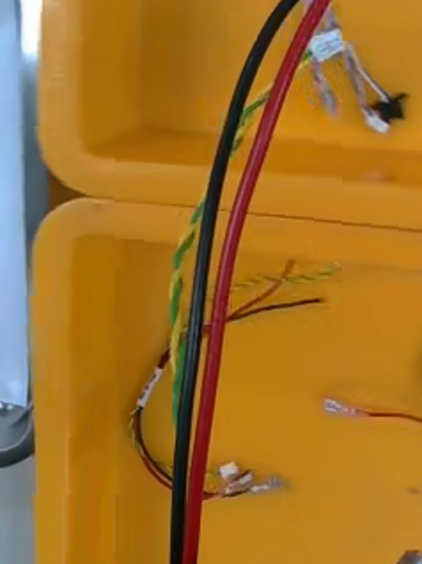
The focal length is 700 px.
Question: Estimate depth: the point at (43, 493). Measure in inches.
Answer: Around 12.3 inches.

Question: Let me check the distance from the point at (298, 243) to the point at (286, 153). Measure in inches.
Answer: I get 2.1 inches.

Question: Tell me how far into the scene the point at (298, 243) sits, measured from the camera. Measure in inches.
Answer: It's roughly 10.2 inches from the lens.

Question: Estimate how far from the lens the point at (286, 153) is. Measure in inches.
Answer: I'd say 11.6 inches.

Question: What distance separates the point at (408, 73) from the camera? Measure in inches.
Answer: Estimated at 11.6 inches.

